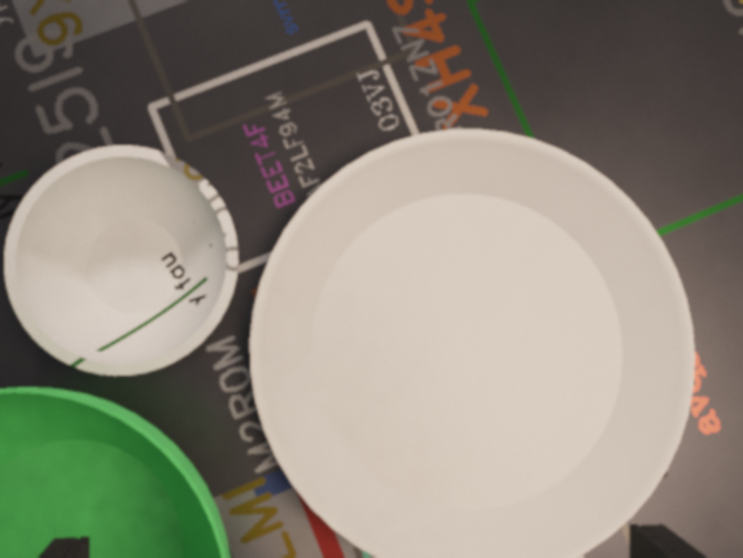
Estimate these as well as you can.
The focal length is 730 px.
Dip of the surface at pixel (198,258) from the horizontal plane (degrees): 44
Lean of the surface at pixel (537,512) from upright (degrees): 65
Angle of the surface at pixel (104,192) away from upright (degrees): 44
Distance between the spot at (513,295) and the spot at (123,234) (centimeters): 15.2
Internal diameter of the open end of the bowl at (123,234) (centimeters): 7.4
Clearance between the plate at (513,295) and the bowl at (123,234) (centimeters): 1.2
